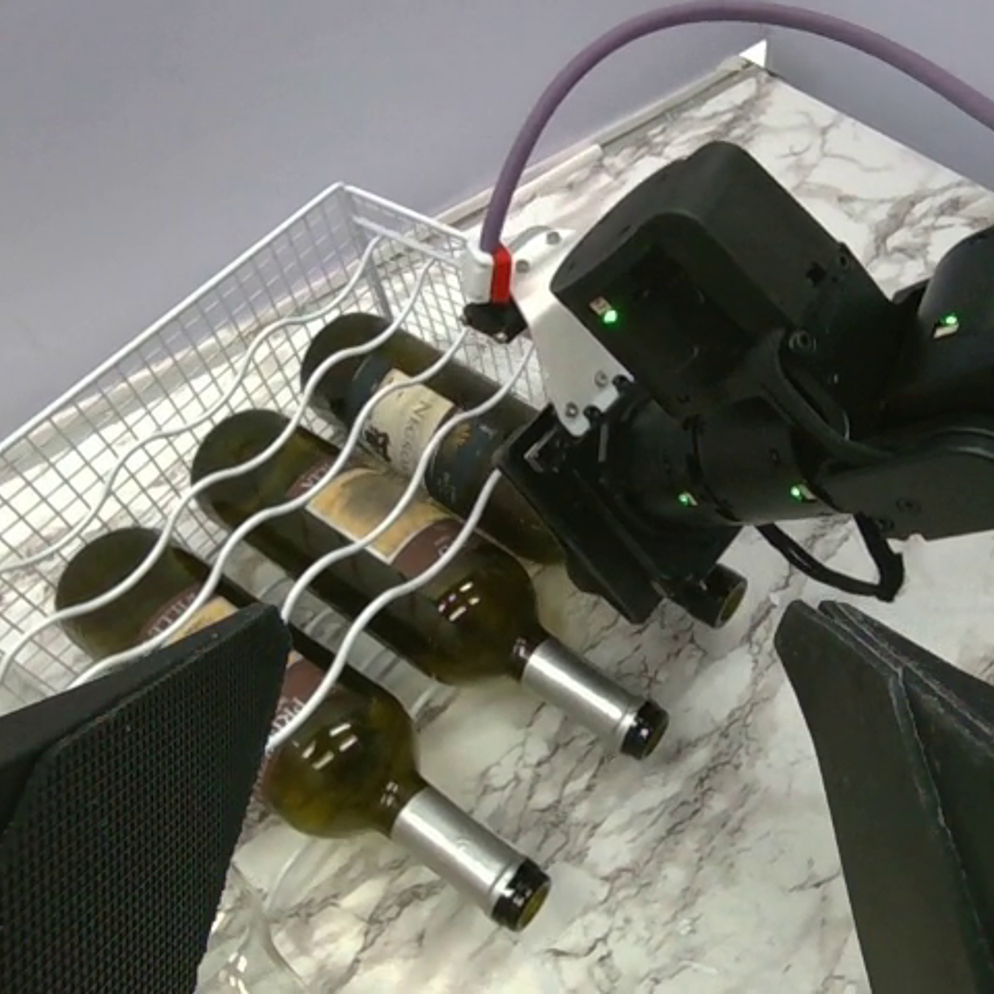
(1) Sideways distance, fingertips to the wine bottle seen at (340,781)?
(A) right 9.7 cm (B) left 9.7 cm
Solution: B
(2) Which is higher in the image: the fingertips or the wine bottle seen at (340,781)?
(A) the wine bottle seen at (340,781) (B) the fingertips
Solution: B
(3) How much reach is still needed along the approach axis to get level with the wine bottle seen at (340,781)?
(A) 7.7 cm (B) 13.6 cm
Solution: A
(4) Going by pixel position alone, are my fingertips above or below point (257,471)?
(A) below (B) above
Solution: A
